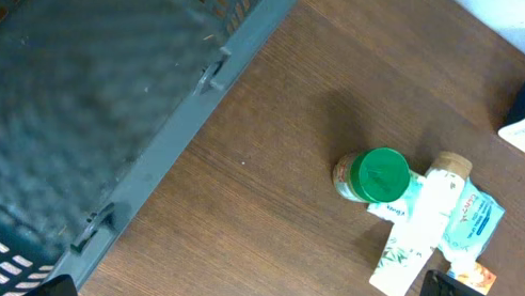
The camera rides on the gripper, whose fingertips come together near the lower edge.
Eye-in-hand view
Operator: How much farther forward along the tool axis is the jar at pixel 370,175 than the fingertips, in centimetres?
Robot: about 29.1 cm
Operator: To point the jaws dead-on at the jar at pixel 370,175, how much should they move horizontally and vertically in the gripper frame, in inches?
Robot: 5.5 in to the right, 4.4 in down
